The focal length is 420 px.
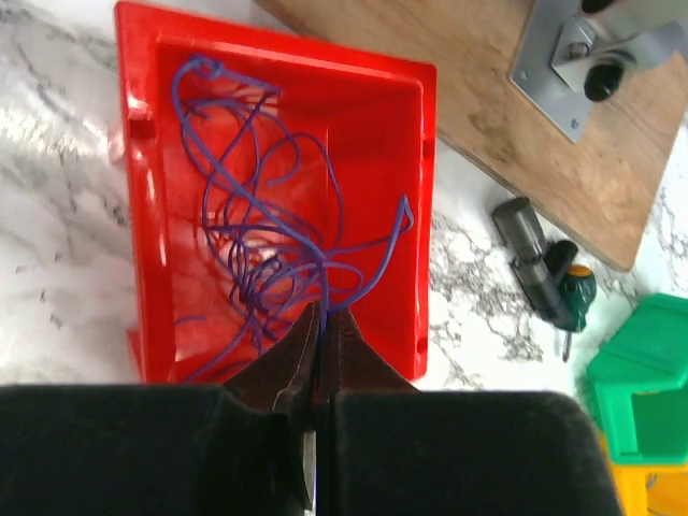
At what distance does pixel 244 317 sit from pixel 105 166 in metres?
0.098

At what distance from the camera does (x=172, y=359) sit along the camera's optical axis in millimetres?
138

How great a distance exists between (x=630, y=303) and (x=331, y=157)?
42.3 cm

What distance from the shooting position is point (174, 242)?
0.201 meters

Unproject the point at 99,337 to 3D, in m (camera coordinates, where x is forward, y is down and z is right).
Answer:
(0.193, 0.034, -0.115)

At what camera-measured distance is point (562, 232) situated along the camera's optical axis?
0.376m

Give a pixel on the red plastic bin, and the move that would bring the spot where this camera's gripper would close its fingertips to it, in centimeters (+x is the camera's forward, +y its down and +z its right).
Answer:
(421, 215), offset (3.5, -3.9, 3.9)

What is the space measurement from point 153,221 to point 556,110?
0.312m

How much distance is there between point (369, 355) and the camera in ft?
0.316

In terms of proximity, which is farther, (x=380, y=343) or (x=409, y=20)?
(x=409, y=20)

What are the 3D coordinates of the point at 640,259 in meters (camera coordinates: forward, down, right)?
(0.472, -0.004, 0.332)

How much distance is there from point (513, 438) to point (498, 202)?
0.318 meters

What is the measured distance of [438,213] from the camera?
29.4 cm

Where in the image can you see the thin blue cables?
(257, 242)

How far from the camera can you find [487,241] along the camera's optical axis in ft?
1.073

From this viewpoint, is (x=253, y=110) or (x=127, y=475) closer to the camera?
(x=127, y=475)

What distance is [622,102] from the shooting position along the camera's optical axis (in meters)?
0.377

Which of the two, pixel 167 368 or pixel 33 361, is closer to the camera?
pixel 167 368

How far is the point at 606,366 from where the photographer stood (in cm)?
42.6
